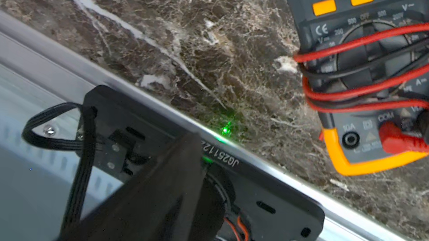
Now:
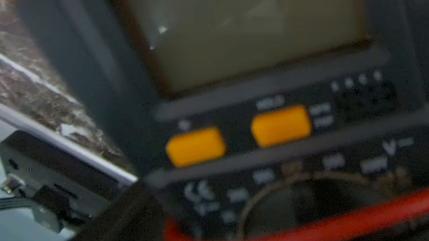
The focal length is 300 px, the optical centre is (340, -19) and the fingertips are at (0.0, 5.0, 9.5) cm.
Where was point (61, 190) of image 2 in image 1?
[131, 133]
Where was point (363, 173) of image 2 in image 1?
[393, 20]
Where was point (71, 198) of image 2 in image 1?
[138, 140]
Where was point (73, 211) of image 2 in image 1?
[134, 155]
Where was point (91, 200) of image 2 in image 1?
[158, 138]
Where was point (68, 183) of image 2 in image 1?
[141, 124]
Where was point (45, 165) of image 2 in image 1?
[124, 108]
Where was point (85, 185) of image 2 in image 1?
[155, 124]
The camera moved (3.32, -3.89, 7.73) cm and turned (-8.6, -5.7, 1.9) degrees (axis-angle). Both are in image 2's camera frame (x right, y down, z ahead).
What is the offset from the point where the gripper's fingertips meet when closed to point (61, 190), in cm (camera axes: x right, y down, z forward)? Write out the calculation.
Match in image 1: (131, 133)
Lens distortion: small
With the camera's turn undone = (131, 133) rotated by (8.6, 5.7, -1.9) degrees = (187, 79)
Parallax in x = 187 − 61 = 126 px
Pixels from centre = 187 − 340 = -153 px
Depth = (focal length × move right − pixels from centre × move ahead) / parallax = (300 × 3.32 − (-153) × 7.73) / 126 = (996 − (-1182.69)) / 126 = 2178.69 / 126 = 17.3 cm
Right of the camera ≈ -16.2 cm
Down from the camera ≈ 11.4 cm
Offset = (right, down, depth) − fingertips = (-16.2, 11.4, 17.3) − (0.0, 5.0, 9.5) = (-16.2, 6.4, 7.8) cm
Between the fingers? no
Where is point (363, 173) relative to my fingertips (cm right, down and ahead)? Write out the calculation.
Match in image 1: (393, 20)
Lens distortion: small
With the camera's turn undone = (393, 20) rotated by (8.6, 5.7, -1.9) degrees = (424, -27)
Parallax in y = -27 − 173 = -200 px
Pixels from centre = -27 − (-19) = -8 px
Depth = (focal length × move down − pixels from centre × move ahead) / parallax = (300 × (-3.89) − (-8) × 7.73) / (-200) = (-1167 − (-61.84)) / (-200) = -1105.16 / (-200) = 5.5 cm
Right of the camera ≈ 0.4 cm
Down from the camera ≈ 3.3 cm
Offset = (right, down, depth) − fingertips = (0.4, 3.3, 5.5) − (0.0, 5.0, 9.5) = (0.4, -1.7, -4.0) cm
Between the fingers? no
